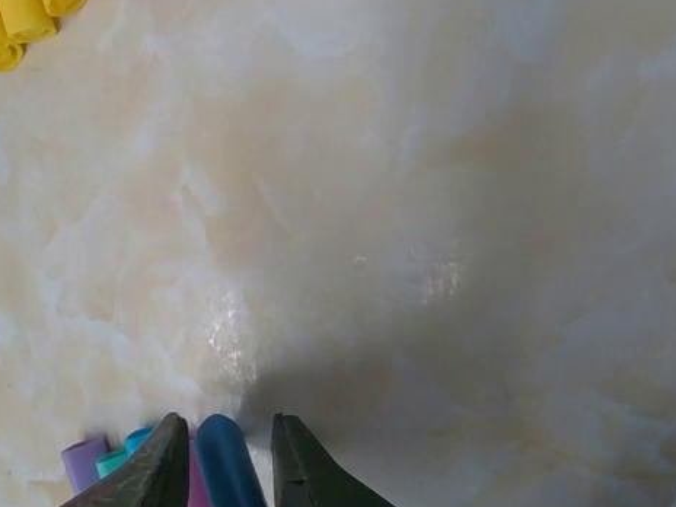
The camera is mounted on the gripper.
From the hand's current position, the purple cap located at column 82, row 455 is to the left.
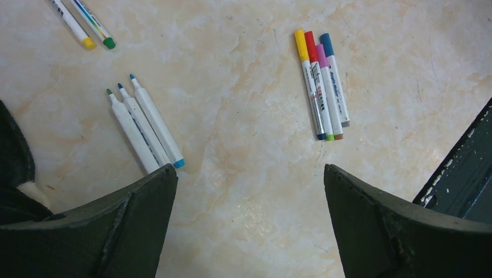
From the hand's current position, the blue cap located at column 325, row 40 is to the right.
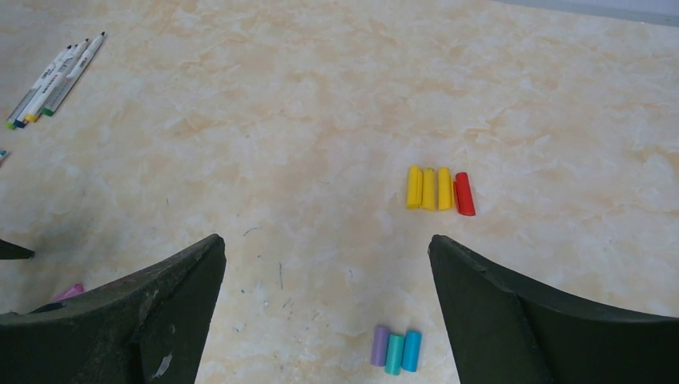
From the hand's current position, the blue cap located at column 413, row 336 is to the right.
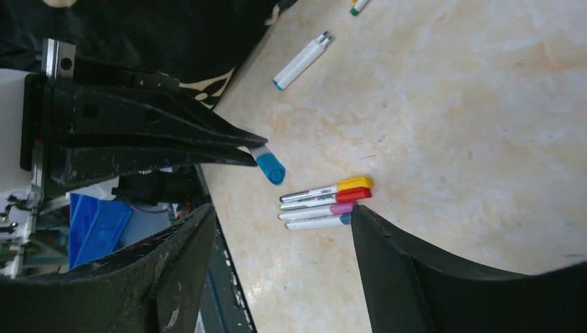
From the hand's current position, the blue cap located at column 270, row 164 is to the left.
